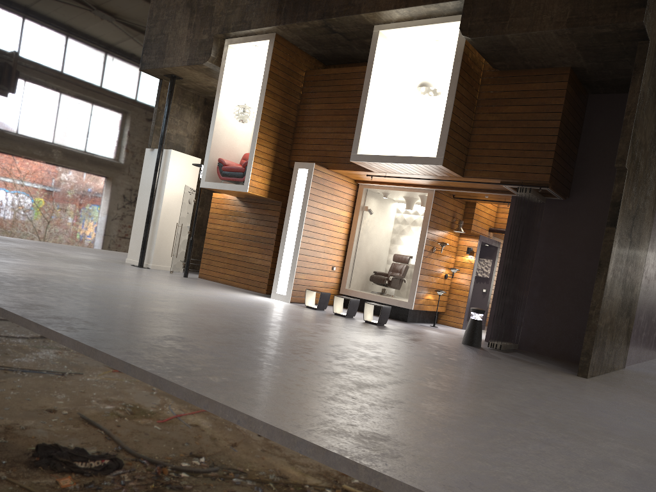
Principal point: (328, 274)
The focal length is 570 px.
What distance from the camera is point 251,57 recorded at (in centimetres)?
1384

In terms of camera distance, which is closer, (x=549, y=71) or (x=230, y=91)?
(x=549, y=71)

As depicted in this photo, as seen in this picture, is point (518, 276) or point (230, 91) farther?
point (230, 91)

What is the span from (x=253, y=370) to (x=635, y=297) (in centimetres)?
883

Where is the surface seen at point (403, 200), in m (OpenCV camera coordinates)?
(1.94, -1.90, 14.51)

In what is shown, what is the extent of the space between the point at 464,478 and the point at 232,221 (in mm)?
11896

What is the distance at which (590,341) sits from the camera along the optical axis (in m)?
8.62

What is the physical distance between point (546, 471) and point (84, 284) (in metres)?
7.62

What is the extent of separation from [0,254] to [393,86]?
8.72 m

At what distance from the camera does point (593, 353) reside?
28.5 ft

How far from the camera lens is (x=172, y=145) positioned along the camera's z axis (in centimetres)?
1585

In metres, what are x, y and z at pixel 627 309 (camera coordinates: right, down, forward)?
(5.51, 0.64, 10.43)

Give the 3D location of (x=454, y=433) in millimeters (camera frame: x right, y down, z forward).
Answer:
(920, 1156, 4126)

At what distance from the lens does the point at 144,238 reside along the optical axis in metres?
14.9

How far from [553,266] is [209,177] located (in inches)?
310

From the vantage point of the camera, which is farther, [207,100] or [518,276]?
[207,100]

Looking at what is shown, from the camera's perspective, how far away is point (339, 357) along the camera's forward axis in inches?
255

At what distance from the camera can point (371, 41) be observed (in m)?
11.9

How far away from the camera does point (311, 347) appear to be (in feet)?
22.5

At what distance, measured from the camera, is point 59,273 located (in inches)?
391

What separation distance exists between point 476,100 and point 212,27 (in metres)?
6.55

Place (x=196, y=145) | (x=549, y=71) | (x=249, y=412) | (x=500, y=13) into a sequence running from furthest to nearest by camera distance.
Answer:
(x=196, y=145)
(x=549, y=71)
(x=500, y=13)
(x=249, y=412)

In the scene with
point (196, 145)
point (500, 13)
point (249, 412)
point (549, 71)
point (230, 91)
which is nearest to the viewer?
point (249, 412)
